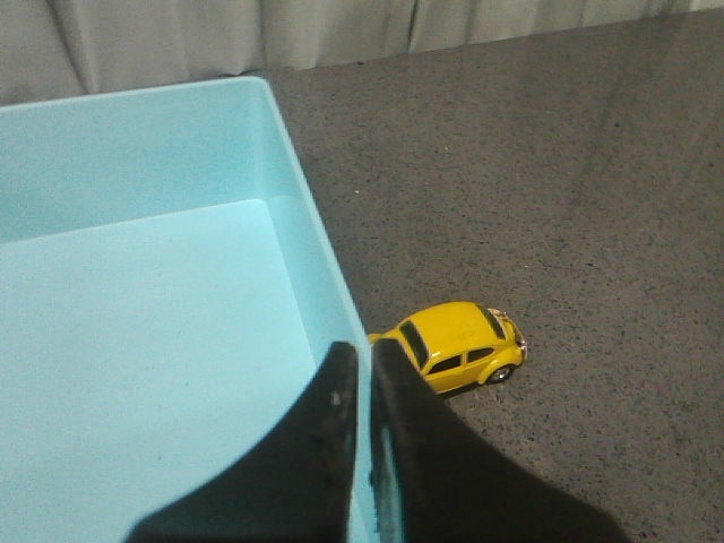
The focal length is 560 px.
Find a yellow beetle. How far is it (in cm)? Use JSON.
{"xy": [460, 344], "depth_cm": 31.2}
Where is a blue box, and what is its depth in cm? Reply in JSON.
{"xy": [174, 294], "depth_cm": 37.4}
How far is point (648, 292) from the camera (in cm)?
39.3
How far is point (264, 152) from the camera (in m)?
0.40
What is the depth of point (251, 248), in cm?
40.5
